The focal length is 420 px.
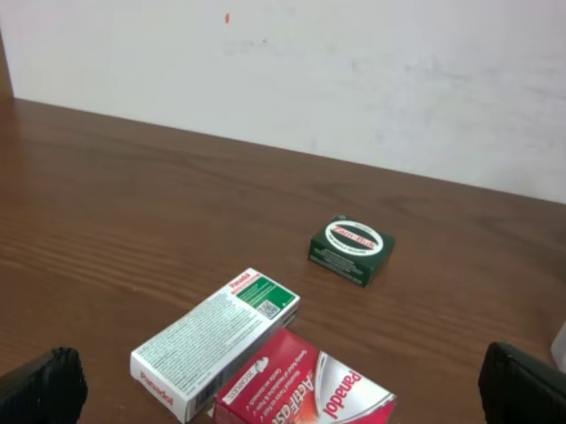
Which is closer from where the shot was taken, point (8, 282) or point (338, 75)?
point (8, 282)

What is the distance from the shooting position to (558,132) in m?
0.539

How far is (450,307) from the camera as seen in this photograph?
372 millimetres

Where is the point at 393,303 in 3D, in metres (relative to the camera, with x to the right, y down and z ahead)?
(0.097, 0.080, 0.368)

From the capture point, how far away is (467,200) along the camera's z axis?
55.6 centimetres

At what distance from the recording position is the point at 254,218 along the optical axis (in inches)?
17.95

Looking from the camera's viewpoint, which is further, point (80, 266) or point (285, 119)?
point (285, 119)

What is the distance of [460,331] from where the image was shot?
34.9cm

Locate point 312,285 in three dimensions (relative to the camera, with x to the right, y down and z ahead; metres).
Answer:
(0.026, 0.066, 0.374)

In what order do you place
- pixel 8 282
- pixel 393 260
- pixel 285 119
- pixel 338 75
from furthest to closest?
pixel 285 119 > pixel 338 75 > pixel 393 260 > pixel 8 282

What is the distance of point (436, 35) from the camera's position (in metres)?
0.512

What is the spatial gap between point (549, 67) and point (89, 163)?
572 mm

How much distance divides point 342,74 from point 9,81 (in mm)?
530

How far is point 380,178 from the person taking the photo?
1.908ft

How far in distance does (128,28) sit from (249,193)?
0.307 metres

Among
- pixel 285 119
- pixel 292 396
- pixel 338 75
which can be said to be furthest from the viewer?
pixel 285 119

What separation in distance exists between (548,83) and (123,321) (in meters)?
0.544

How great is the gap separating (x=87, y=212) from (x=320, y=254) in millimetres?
242

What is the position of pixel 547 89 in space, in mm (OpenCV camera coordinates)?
(323, -150, 518)

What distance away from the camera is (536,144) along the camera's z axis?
0.551 meters

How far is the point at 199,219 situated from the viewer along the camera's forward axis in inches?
17.32

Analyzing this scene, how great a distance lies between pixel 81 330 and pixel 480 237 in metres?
0.417

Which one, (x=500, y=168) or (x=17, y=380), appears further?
(x=500, y=168)
